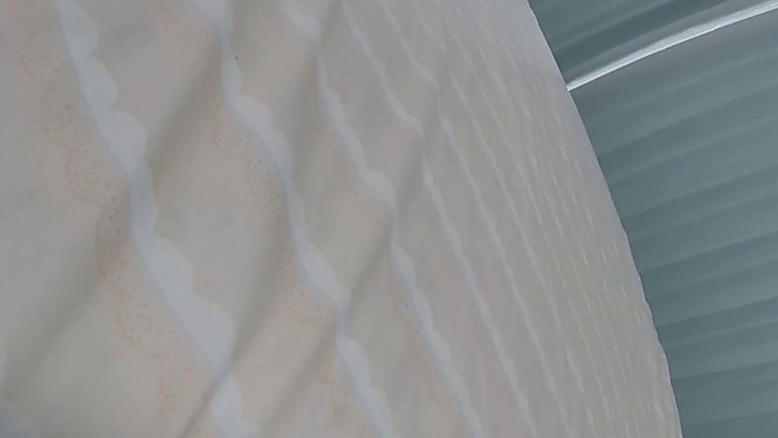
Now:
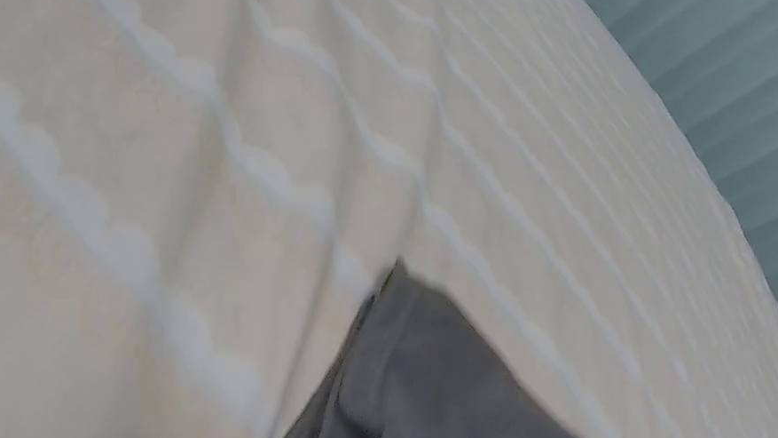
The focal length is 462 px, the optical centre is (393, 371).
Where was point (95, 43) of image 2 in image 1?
[28, 69]
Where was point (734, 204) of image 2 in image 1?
[669, 351]
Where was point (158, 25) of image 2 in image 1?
[109, 63]
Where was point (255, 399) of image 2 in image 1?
out of view
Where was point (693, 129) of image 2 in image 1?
[649, 272]
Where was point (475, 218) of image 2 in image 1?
[393, 358]
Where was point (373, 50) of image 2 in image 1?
[344, 145]
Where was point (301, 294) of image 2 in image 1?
[160, 433]
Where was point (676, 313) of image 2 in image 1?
out of view
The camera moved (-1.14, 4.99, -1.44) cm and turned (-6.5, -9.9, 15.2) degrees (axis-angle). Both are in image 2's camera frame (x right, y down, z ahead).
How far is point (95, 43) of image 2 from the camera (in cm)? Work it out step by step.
Match in image 1: (28, 69)
Lens distortion: too large to triangulate
Depth by eye ≈ 14.9 cm
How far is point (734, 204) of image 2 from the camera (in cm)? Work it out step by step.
Match in image 1: (669, 351)
Lens distortion: too large to triangulate
Depth by eye ≈ 127.8 cm
